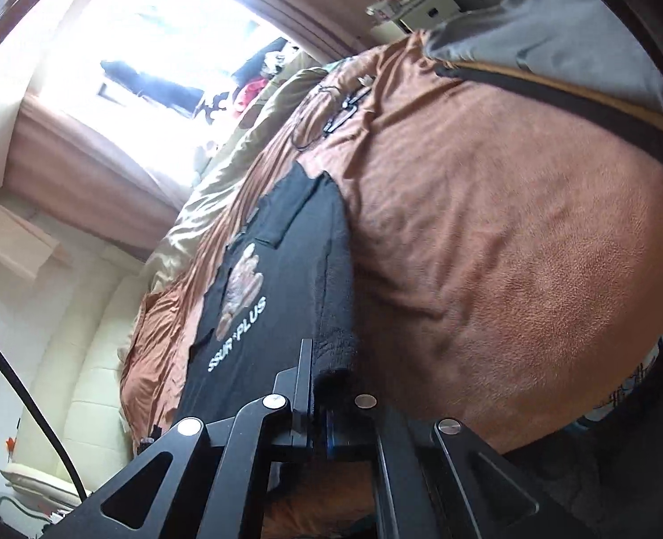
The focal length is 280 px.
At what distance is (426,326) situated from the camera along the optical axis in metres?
0.201

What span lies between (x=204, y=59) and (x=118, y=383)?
7.627ft

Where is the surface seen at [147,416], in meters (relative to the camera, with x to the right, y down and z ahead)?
(-0.720, 0.581, 0.807)

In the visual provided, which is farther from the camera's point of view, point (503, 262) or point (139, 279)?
point (139, 279)

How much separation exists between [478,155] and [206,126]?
2277 mm

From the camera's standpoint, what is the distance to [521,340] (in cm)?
14.6

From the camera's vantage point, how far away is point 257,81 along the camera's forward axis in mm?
1487

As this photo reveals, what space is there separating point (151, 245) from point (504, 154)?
7.110 ft

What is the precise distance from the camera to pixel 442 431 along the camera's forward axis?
67 millimetres

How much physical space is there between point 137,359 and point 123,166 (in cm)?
122.5

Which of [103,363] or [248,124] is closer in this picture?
[103,363]

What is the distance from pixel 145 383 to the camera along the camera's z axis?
0.872 metres

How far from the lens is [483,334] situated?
16.7 centimetres

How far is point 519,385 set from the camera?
13.7 cm

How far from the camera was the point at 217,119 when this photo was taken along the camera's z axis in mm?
1850

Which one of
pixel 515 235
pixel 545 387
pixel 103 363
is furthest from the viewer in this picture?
pixel 103 363

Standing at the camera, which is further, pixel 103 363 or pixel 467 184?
pixel 103 363

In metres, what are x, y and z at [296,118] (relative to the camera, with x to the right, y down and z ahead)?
(-0.123, -0.559, 0.916)

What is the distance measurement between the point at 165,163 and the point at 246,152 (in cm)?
77.9

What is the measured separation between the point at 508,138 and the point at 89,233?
95.41 inches

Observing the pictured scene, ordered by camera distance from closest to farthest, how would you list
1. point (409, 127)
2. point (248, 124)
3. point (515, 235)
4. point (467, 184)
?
point (515, 235)
point (467, 184)
point (409, 127)
point (248, 124)

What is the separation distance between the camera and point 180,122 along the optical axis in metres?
1.654

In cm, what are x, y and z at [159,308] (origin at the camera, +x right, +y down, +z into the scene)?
(-83.9, 18.5, 116.8)
